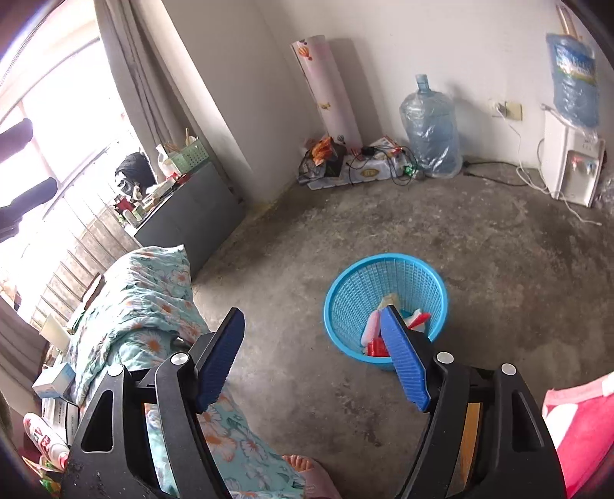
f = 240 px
A straight line from the flowered quilt at x=154, y=303 to the surface at x=244, y=240 would be 882 mm long.
Seen from the camera, the grey cabinet at x=192, y=211 lies at a depth of 1066 mm.
The surface at x=415, y=283 is at a depth of 517 mm.
From the lens, the flowered quilt at x=154, y=303 is about 322 mm away.
Relative to the camera, the surface at x=437, y=90 sits at a depth of 843 mm.
Relative to the camera, the surface at x=133, y=312 sits at a depth of 272 mm.
The surface at x=385, y=58 is at a depth of 849 mm.
Taking depth into account, the surface at x=385, y=58 and the grey cabinet at x=192, y=211 are 1263 mm apart.
